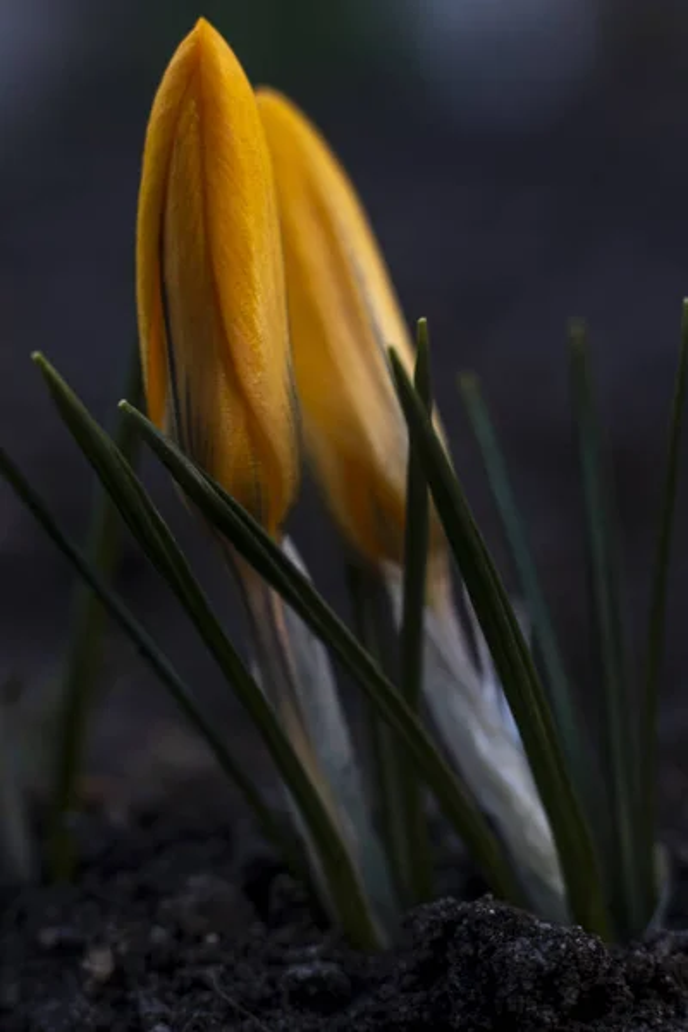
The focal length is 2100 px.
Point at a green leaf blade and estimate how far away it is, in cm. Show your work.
Position in the image: (509, 666)
Edges: (396, 356), (608, 934)
Size in the image = sqrt((608 - 396)**2 + (934 - 356)**2) = 616 px
True size ~ 3.9 cm
Distance = focal length * true size / size in the image = 2100 * 3.9 / 616 = 13.3 cm
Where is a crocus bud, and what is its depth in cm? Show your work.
Position in the image: (214, 282)
Edges: (193, 30), (270, 530)
Size in the image = sqrt((270 - 193)**2 + (530 - 30)**2) = 506 px
True size ~ 3.3 cm
Distance = focal length * true size / size in the image = 2100 * 3.3 / 506 = 13.7 cm
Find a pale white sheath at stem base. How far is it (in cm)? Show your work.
Position in the image: (315, 731)
Edges: (233, 556), (391, 934)
Size in the image = sqrt((391 - 233)**2 + (934 - 556)**2) = 410 px
True size ~ 2.9 cm
Distance = focal length * true size / size in the image = 2100 * 2.9 / 410 = 14.9 cm
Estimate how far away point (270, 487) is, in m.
0.14
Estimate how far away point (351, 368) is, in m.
0.15
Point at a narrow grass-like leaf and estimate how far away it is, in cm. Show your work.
Position in the image: (611, 657)
Edges: (575, 322), (632, 931)
Size in the image = sqrt((632 - 575)**2 + (931 - 322)**2) = 612 px
True size ~ 4.4 cm
Distance = focal length * true size / size in the image = 2100 * 4.4 / 612 = 15.1 cm
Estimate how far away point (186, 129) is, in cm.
13.2
